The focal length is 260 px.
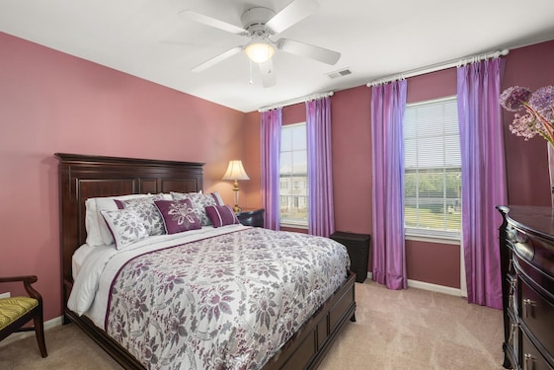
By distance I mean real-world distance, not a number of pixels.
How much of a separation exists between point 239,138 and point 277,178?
1.09 m

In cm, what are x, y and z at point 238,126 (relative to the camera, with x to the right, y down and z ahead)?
(-73, -107, 478)

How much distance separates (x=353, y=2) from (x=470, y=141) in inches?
79.6

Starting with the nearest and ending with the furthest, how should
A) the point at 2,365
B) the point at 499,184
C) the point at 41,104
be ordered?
the point at 2,365 → the point at 41,104 → the point at 499,184

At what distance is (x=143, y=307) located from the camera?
60.0 inches

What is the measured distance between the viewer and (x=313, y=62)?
9.88 feet

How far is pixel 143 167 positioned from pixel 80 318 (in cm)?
169

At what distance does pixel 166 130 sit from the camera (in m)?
3.51

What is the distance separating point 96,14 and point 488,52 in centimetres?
378

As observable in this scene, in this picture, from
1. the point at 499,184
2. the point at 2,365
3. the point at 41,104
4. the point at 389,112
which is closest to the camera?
the point at 2,365

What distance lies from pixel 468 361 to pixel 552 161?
1744 mm

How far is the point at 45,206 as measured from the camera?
93.7 inches

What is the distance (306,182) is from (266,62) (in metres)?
2.33

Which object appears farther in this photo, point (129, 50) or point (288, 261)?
point (129, 50)

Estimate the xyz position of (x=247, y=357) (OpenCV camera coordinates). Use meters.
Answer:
(-0.15, 0.85, 1.24)

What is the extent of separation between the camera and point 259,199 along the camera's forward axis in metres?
4.79

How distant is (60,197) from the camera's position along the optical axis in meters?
2.46

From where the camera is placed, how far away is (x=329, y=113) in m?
3.95

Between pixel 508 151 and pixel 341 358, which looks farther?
pixel 508 151

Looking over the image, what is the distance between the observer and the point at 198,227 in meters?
2.78

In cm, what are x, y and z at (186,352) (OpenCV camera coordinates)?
(-46, 84, 124)

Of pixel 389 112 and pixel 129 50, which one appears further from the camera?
pixel 389 112

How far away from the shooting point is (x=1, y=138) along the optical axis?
2.14 m
